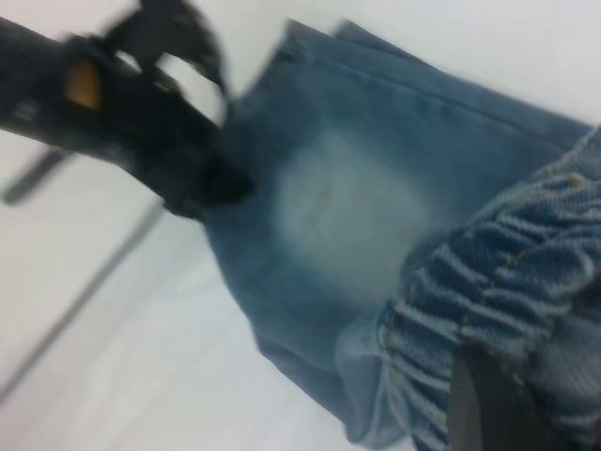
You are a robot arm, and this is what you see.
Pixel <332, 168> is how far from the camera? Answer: Pixel <332, 168> sits about 410 mm away.
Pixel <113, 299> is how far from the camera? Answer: Pixel <113, 299> sits about 495 mm away.
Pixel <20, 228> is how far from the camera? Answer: Pixel <20, 228> sits about 595 mm away.
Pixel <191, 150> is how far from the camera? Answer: Pixel <191, 150> sits about 380 mm away.
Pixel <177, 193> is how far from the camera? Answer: Pixel <177, 193> sits about 393 mm away.
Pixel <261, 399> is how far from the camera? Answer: Pixel <261, 399> sits about 394 mm away.
